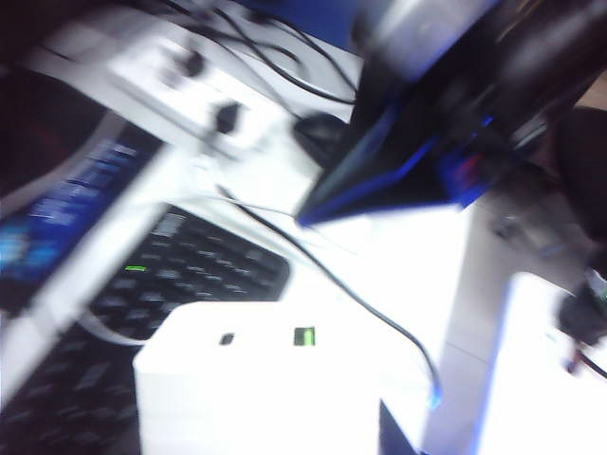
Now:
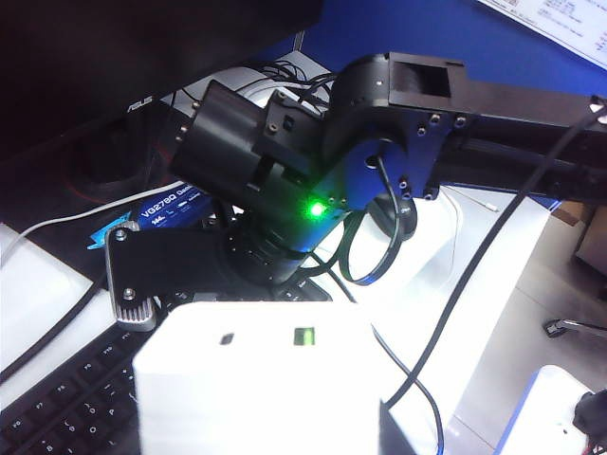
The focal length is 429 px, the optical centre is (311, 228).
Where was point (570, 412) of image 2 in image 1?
[554, 318]
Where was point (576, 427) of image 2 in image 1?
[562, 332]
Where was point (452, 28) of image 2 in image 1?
out of view
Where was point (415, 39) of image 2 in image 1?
out of view
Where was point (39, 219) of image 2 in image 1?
out of view
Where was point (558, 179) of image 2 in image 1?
moved
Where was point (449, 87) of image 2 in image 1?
moved
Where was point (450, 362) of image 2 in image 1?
[428, 299]
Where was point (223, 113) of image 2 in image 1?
moved
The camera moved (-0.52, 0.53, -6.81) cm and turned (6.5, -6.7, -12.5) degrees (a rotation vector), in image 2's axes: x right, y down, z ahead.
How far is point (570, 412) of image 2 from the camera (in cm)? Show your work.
Match in image 1: (554, 318)
Lens distortion: small
Corrected for the turn = (554, 318) rotated by (-6.5, 6.7, 12.5) degrees = (602, 442)
Disparity in x = 602 − 570 = 32 px
Pixels from centre = 602 − 311 = 291 px
Depth = (focal length × move right − pixels from centre × move ahead) ÷ disparity = (429 × (-0.52) − 291 × (-6.81)) ÷ 32 = (-223.08 − (-1981.71)) ÷ 32 = 1758.63 ÷ 32 = 55.0 cm
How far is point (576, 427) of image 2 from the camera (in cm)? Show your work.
Match in image 1: (562, 332)
Lens distortion: small
Corrected for the turn = (562, 332) rotated by (-6.5, 6.7, 12.5) degrees = (609, 461)
Disparity in y = 461 − 427 = 34 px
Pixels from centre = 461 − 228 = 233 px
Depth = (focal length × move down − pixels from centre × move ahead) ÷ disparity = (429 × 0.53 − 233 × (-6.81)) ÷ 34 = (227.37 − (-1586.73)) ÷ 34 = 1814.1 ÷ 34 = 53.4 cm
